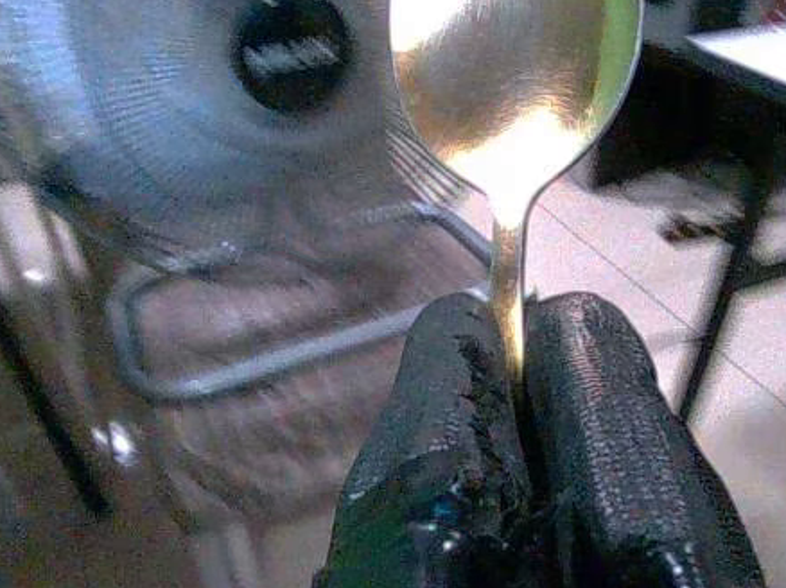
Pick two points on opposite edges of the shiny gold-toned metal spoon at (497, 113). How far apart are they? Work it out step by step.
True size ≈ 3.3 cm
Opposite edges: (408, 113), (614, 113)
Size in the image = 614 − 408 = 206 px
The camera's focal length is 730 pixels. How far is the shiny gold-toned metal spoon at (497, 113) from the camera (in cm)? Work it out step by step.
Distance from the camera = focal length × true size / size in the image = 730 × 3.3 / 206 = 11.7 cm
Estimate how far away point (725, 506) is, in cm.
6.3
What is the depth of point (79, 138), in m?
0.55
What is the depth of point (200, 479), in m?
0.60
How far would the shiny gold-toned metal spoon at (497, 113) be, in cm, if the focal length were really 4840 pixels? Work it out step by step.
Distance from the camera = focal length × true size / size in the image = 4840 × 3.3 / 206 = 77.5 cm
